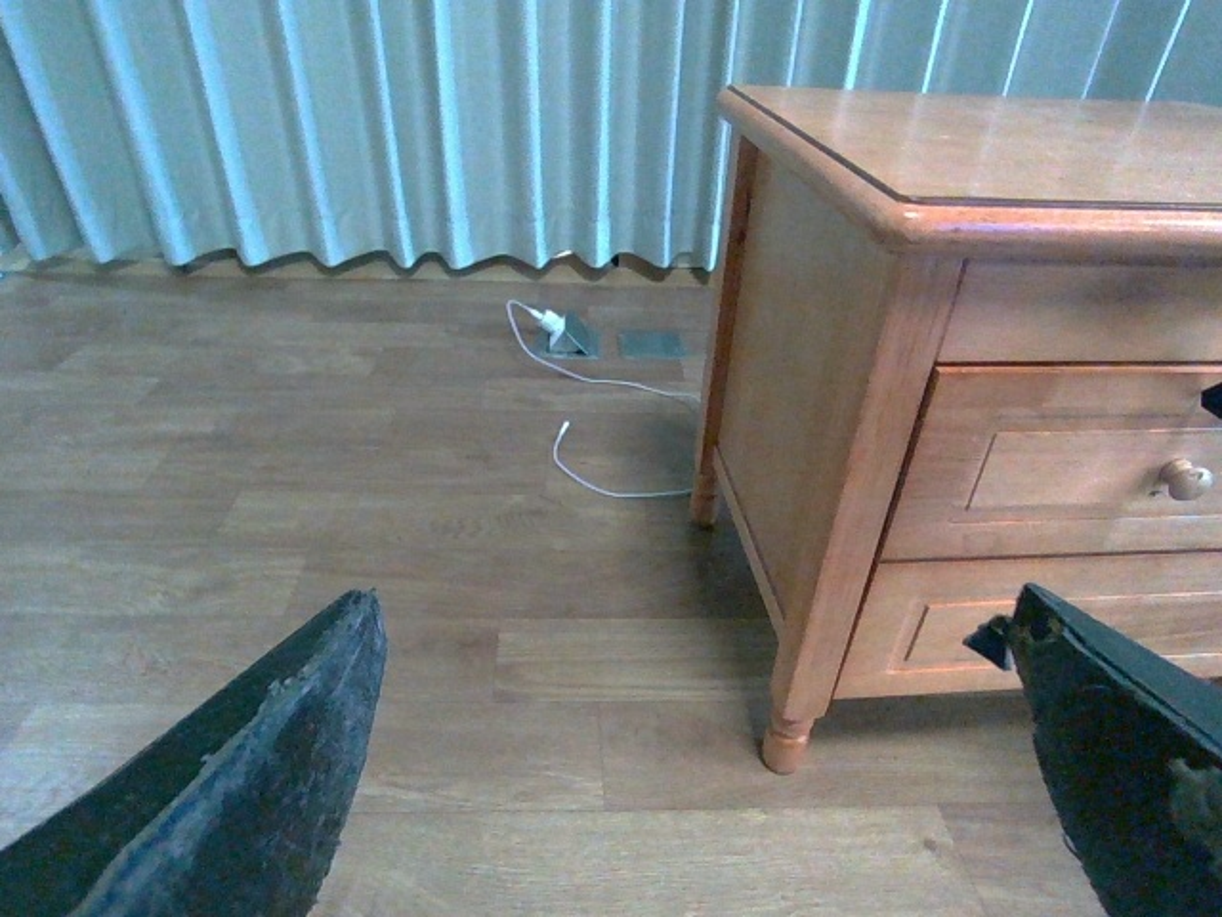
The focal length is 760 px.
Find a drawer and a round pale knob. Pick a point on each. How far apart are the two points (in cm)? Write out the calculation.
Drawer: at (1037, 459), depth ≈ 48.7 cm
Round pale knob: at (1186, 482), depth ≈ 49.1 cm
Difference in the image plane ≈ 10.2 cm
Depth difference = 49.1 - 48.7 = 0.4 cm
Distance = sqrt(difference in the image plane^2 + depth difference^2) = sqrt(10.2^2 + 0.4^2) = 10.2 cm
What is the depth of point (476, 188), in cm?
159.9
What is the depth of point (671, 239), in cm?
170.9
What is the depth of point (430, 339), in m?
1.437
